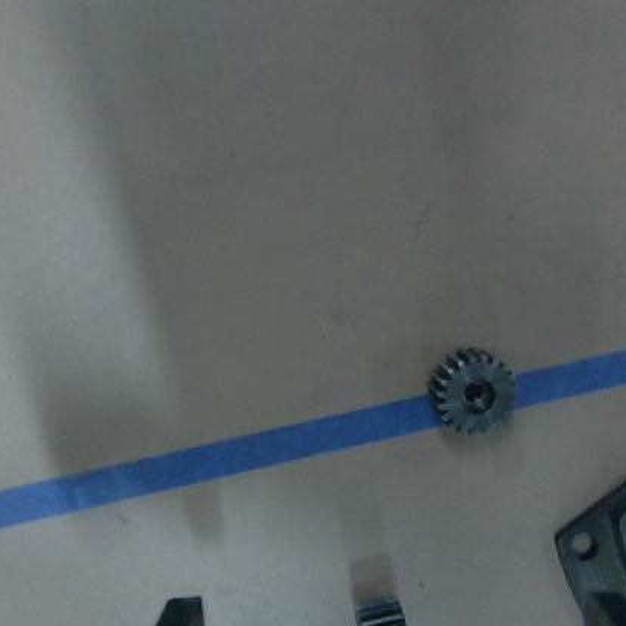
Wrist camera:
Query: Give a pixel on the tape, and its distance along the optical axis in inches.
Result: column 363, row 431, 7.4 in
